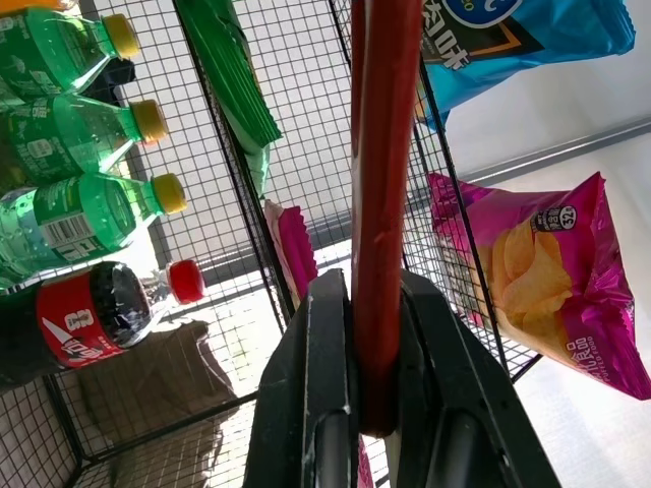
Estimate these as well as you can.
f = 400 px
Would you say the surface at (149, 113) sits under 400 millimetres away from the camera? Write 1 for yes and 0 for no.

1

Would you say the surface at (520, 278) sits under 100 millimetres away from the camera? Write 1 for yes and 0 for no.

0

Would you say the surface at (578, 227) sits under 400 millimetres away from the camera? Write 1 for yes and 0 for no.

1

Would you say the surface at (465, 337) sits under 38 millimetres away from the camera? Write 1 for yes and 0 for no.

0

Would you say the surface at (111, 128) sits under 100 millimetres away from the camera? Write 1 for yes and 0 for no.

0

